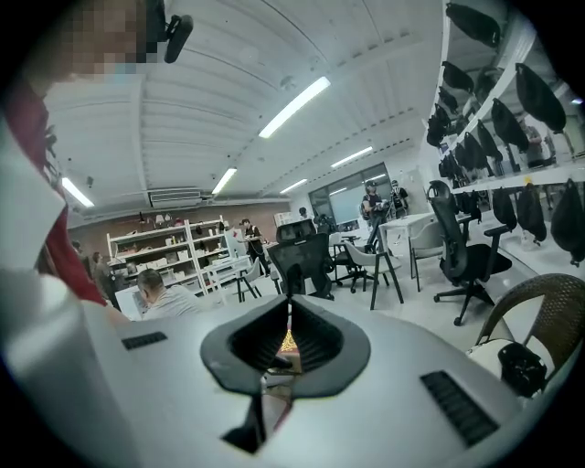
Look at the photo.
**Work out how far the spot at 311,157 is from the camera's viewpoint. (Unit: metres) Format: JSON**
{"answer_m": 3.627}

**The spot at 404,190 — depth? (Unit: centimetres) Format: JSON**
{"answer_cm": 302.0}

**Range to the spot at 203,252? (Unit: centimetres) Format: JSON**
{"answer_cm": 330.8}

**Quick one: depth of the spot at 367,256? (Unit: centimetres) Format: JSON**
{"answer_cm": 123.7}

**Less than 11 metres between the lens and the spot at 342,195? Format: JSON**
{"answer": true}

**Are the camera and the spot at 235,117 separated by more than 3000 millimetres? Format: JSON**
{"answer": false}

